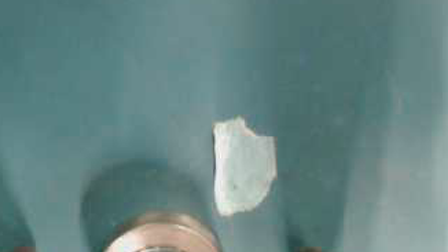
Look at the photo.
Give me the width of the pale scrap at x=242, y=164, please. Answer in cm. 1.2
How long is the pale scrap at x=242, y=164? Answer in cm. 1.8
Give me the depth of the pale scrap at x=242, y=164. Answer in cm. 16.5
